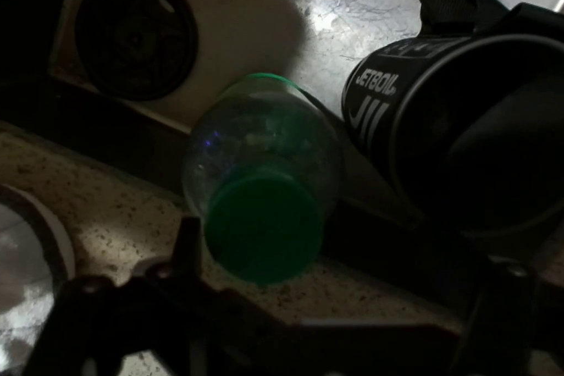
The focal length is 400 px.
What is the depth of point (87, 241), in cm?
25.8
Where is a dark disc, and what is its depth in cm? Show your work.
Position in the image: (135, 22)
Edges: (76, 44), (197, 44)
Size in the image = 197 - 76 = 121 px
Actual size ≈ 10.7 cm
Depth = focal length × actual size / size in the image = 400 × 10.7 / 121 = 35.4 cm
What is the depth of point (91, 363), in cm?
8.4
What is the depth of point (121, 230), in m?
0.253
